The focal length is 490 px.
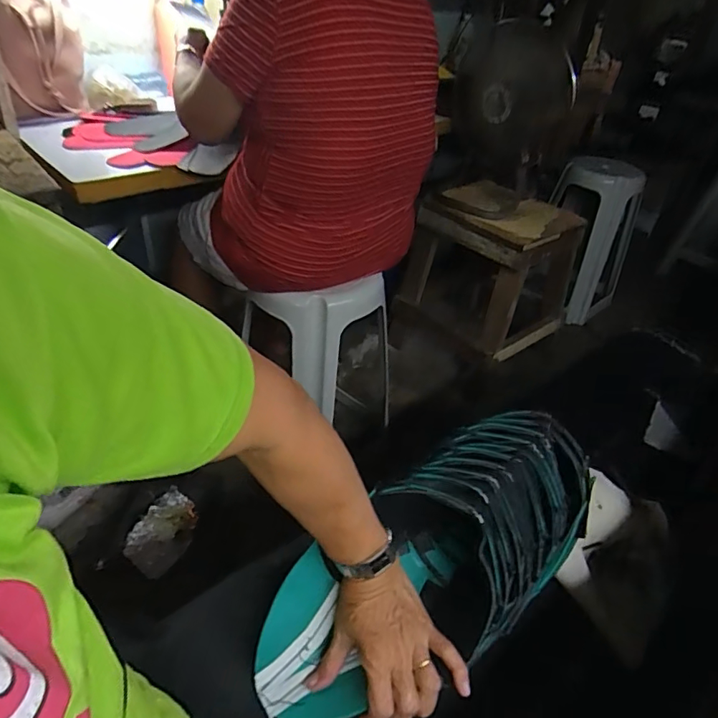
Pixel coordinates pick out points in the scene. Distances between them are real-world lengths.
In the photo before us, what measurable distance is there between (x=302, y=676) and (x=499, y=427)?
1.091ft

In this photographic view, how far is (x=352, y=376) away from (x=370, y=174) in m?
0.857

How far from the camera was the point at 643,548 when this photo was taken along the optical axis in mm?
604

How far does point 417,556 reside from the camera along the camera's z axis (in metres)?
0.531

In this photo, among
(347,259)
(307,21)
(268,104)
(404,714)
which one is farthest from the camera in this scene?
(347,259)

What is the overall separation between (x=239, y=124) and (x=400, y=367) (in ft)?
3.670

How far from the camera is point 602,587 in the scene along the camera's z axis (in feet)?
1.811

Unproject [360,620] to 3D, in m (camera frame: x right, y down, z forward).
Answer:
(0.002, 0.236, 0.447)

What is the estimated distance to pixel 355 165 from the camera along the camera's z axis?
81.0 centimetres

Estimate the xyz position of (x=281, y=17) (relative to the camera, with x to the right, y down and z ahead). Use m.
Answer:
(-0.112, -0.495, 0.716)

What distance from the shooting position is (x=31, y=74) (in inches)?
42.17

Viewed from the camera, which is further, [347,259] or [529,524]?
[347,259]

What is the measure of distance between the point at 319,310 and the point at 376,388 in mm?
687

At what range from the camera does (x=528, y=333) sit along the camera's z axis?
152.2 cm

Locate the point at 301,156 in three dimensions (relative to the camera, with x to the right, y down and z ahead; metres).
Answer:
(-0.094, -0.328, 0.801)

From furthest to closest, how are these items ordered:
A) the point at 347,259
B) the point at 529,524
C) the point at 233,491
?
the point at 233,491, the point at 347,259, the point at 529,524

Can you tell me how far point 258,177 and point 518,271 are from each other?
731 mm

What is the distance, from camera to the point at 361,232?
0.884 metres

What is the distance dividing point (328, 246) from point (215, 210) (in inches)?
11.35

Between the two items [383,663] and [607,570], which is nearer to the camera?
[383,663]

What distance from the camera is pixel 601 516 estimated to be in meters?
0.628

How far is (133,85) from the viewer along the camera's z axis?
4.191 feet

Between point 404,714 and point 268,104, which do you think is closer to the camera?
point 404,714
